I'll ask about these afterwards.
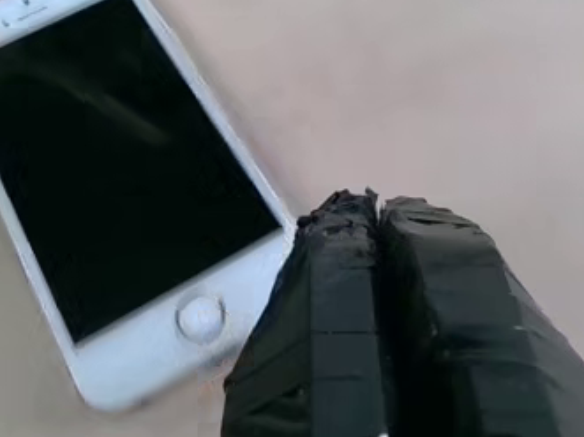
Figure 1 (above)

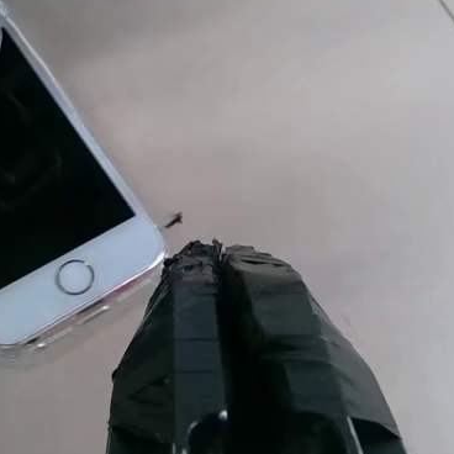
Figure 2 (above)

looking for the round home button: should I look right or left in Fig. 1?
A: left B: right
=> A
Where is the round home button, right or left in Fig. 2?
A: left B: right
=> A
